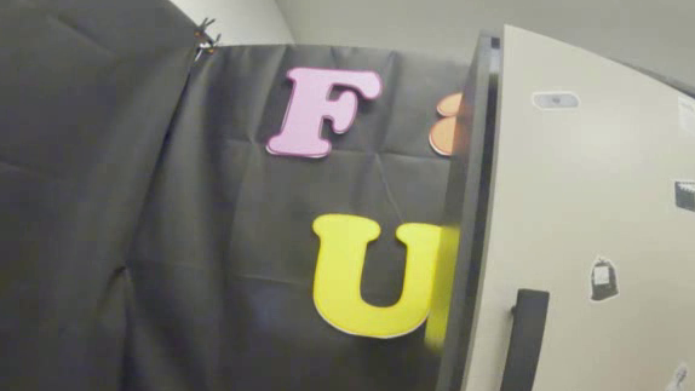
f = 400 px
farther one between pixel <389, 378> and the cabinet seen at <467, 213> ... pixel <389, 378>
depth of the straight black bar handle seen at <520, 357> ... 32.6 centimeters
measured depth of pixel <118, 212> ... 92.4 centimeters
